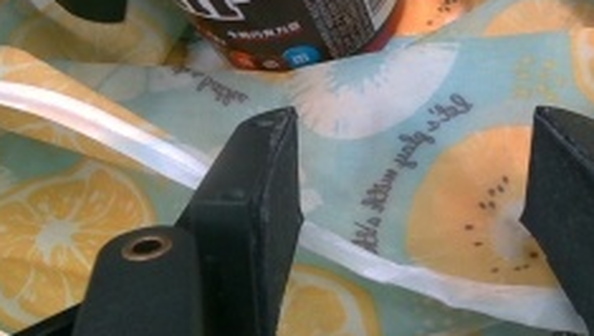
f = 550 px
the depth at the spot at x=304, y=21? Roughly 13.7 centimeters.
the depth at the spot at x=334, y=79? Roughly 14.2 centimeters.
the depth at the spot at x=501, y=231? Roughly 9.9 centimeters.
the depth at the spot at x=324, y=82? Roughly 14.3 centimeters.
the depth at the spot at x=345, y=39? Roughly 14.6 centimeters.
the depth at the spot at x=451, y=34? Roughly 13.8 centimeters.
What's the camera's distance to the spot at x=324, y=281? Roughly 11.4 centimeters.
